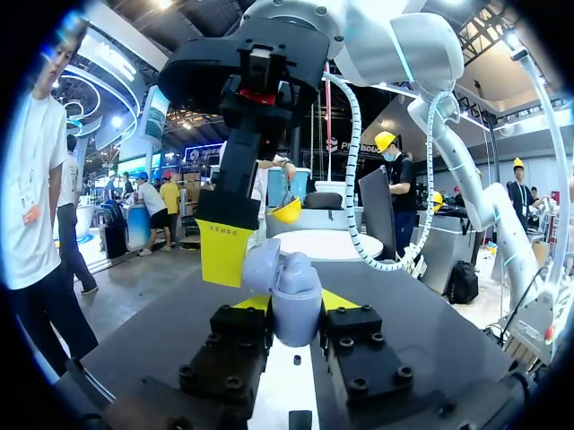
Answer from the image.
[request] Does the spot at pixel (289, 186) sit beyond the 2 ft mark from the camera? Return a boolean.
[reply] true
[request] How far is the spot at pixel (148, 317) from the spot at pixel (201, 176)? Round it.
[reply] about 19 ft
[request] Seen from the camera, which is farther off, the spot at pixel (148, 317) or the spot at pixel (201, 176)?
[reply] the spot at pixel (201, 176)
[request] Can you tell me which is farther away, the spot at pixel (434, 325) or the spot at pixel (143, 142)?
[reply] the spot at pixel (143, 142)
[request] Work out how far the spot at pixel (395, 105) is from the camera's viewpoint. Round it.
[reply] about 12 ft
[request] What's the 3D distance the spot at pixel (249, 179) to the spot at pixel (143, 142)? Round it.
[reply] about 12 ft
